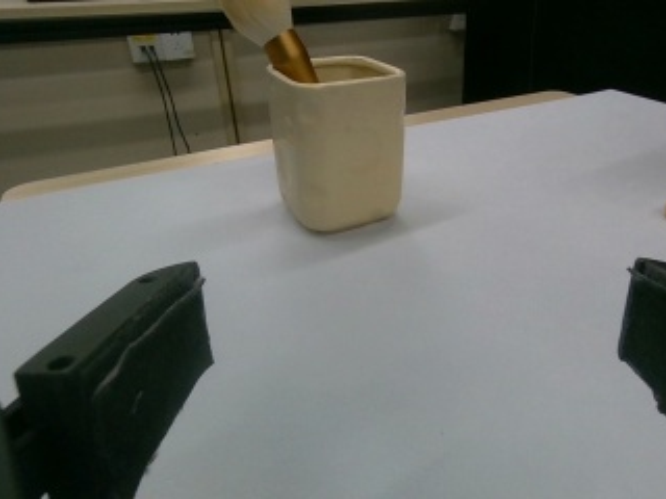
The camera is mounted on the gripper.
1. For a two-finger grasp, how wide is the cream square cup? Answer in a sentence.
For the cream square cup, the width is 94 mm.
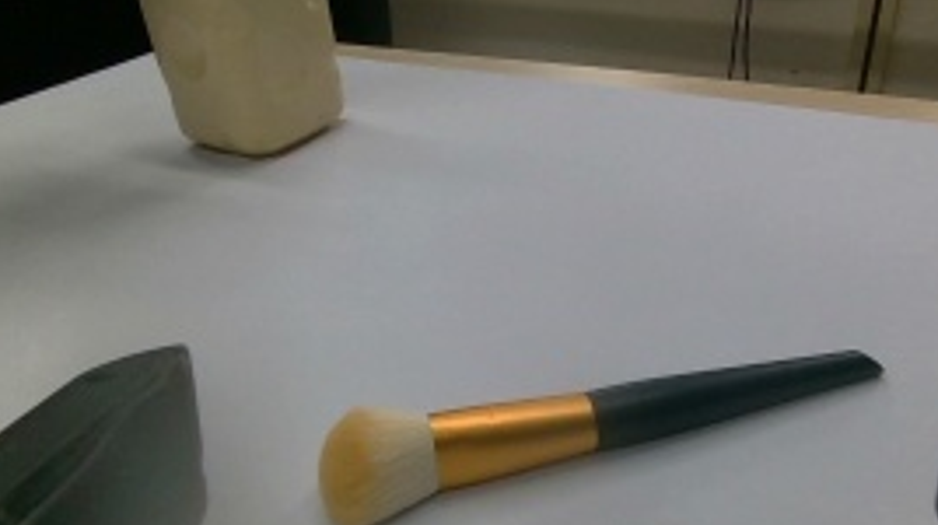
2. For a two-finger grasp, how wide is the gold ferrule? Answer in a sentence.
For the gold ferrule, the width is 18 mm.
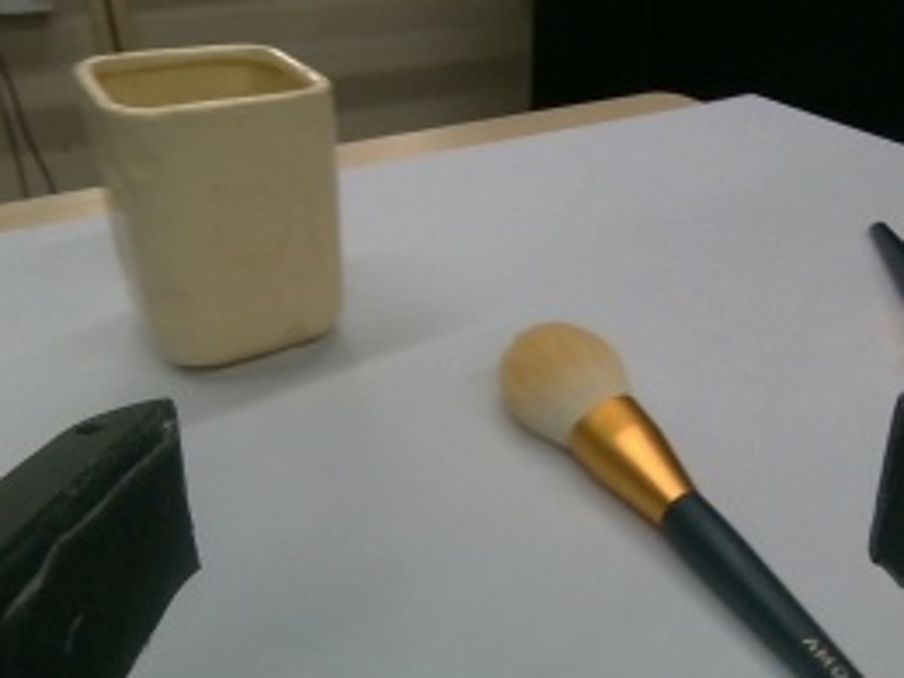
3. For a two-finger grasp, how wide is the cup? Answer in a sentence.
For the cup, the width is 82 mm.
